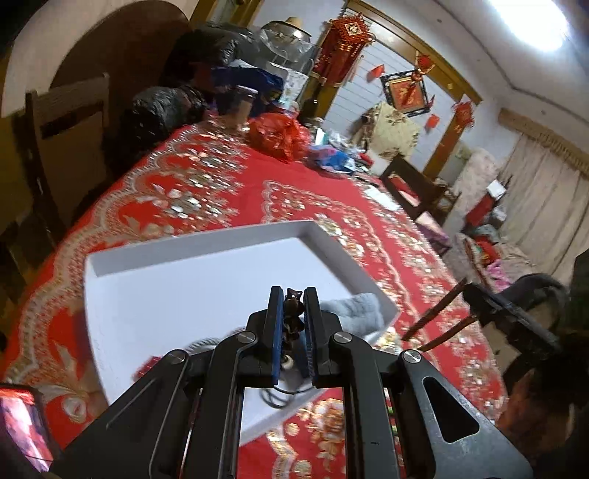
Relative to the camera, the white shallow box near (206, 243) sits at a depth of 27 cm.
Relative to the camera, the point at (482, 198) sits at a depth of 256 cm.
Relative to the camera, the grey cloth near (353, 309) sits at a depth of 25 cm.
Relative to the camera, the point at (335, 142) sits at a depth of 100 cm.
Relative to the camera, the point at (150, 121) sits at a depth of 58 cm.
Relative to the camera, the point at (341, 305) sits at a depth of 25 cm.
